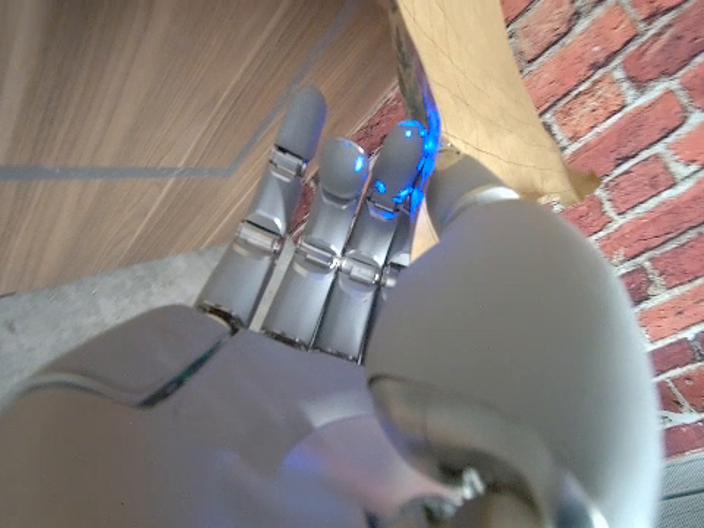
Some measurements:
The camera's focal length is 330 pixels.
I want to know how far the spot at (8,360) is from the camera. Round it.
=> 41 cm
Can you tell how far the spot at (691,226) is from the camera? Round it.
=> 48 cm
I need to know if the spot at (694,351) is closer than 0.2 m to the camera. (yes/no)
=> no
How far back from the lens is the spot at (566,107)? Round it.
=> 52 cm
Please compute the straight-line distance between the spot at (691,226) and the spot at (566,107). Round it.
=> 25 cm
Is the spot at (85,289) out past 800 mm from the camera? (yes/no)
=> no
